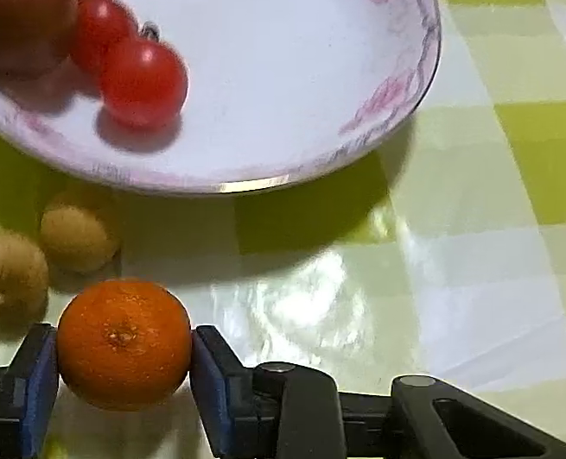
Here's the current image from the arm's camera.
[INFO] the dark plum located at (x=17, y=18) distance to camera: 7.1 inches
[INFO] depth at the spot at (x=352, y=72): 9.2 inches
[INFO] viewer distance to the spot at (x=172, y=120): 8.5 inches
